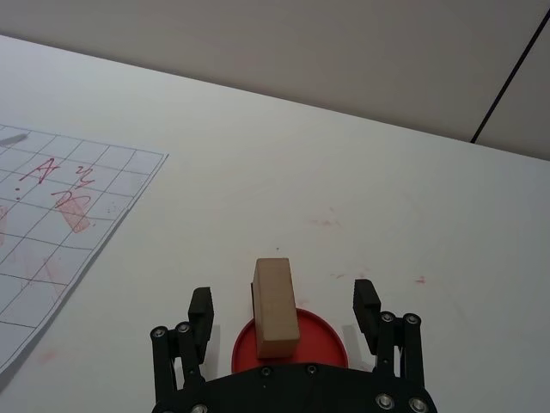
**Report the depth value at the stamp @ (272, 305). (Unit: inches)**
Its depth is about 7.0 in.

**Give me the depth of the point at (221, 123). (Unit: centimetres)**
Roughly 36.1 cm from the viewpoint.

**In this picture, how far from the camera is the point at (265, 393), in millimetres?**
The point at (265, 393) sits about 101 mm away.

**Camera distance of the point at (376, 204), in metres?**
0.300 m, roughly.

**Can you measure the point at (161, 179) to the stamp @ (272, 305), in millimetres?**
It's about 162 mm.

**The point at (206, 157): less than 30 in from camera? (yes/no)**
Yes.

